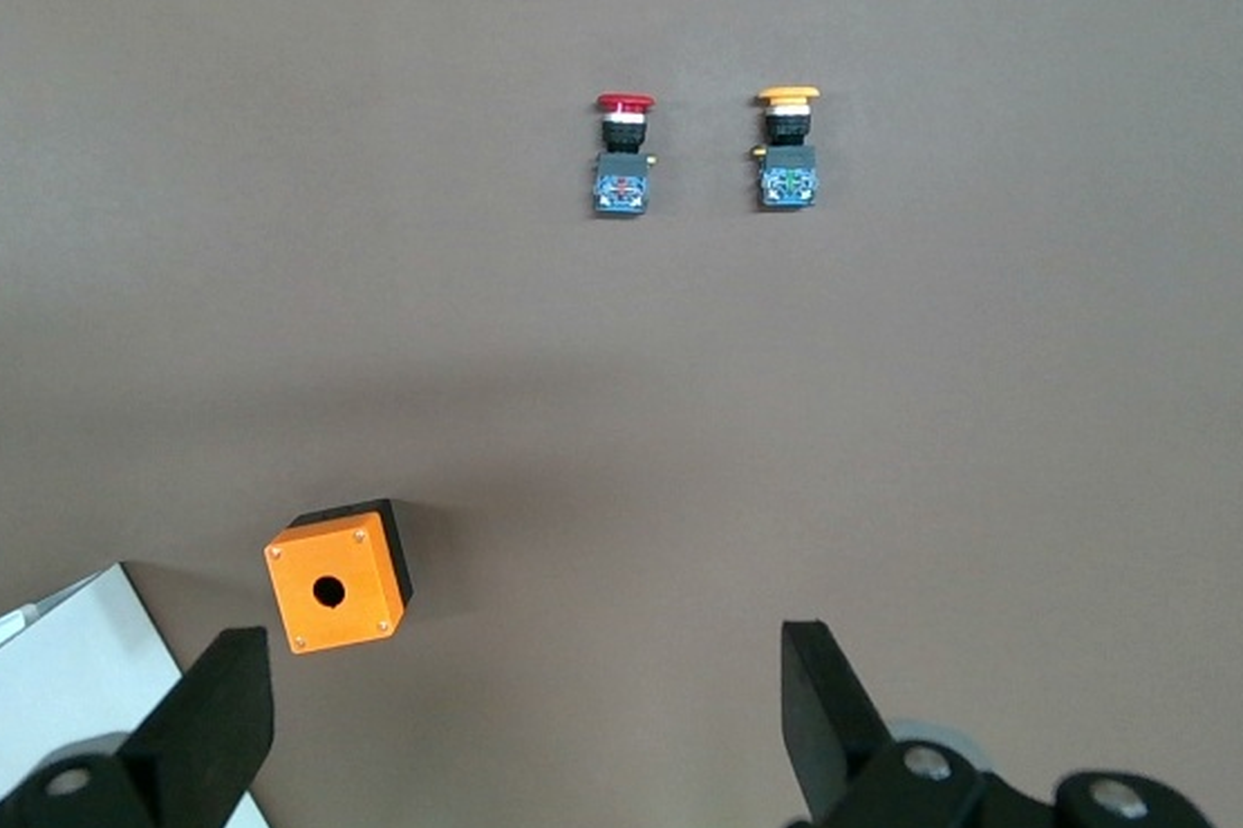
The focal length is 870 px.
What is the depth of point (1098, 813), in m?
0.093
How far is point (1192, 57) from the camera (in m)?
0.571
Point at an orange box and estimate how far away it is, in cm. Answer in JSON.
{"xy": [337, 565], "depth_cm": 57.1}
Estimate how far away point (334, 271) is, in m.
0.609
